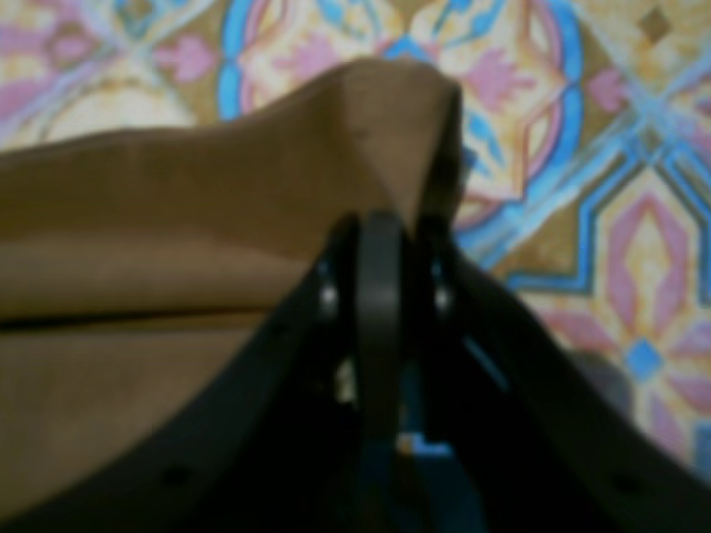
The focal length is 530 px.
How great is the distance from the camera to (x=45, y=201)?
131 millimetres

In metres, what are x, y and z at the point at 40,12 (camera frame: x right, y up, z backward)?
(-0.082, 0.067, -0.148)

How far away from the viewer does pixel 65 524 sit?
2.06 inches

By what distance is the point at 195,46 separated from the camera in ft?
0.486

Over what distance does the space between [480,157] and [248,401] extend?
102 mm

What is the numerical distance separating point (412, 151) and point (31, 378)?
0.329 feet

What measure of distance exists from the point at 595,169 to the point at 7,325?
0.513 ft

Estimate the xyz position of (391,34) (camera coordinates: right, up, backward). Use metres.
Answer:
(0.011, 0.065, -0.150)

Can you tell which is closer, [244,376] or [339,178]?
[244,376]

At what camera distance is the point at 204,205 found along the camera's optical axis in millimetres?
129

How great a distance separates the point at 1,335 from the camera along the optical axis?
129 millimetres

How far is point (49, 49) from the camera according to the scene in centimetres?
14.6

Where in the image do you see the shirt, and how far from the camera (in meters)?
(99, 218), 0.131 meters

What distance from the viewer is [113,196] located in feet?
0.427

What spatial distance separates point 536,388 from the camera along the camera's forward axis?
0.224ft

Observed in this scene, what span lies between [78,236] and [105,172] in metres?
0.016

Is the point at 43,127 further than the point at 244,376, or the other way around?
the point at 43,127
